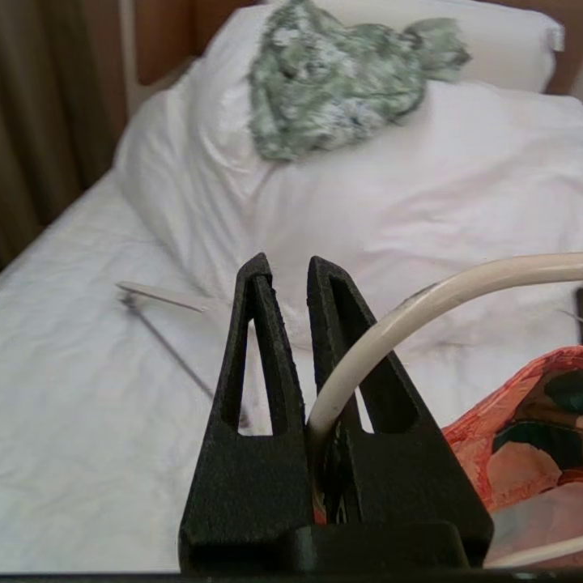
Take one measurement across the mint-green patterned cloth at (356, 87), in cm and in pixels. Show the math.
Actual size ≈ 31.1 cm
Endpoints: (249, 74), (423, 96)
Size in pixels = sqrt((423 - 249)^2 + (96 - 74)^2) = 175 px
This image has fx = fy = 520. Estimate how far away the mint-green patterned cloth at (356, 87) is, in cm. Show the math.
Distance = focal length * actual size / size in pixels = 520 * 31.1 / 175 = 92.4 cm
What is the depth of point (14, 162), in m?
1.76
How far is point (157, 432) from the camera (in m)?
0.88
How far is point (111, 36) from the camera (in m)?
1.75
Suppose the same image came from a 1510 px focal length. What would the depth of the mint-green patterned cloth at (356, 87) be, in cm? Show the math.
Distance = focal length * actual size / size in pixels = 1510 * 31.1 / 175 = 268.3 cm
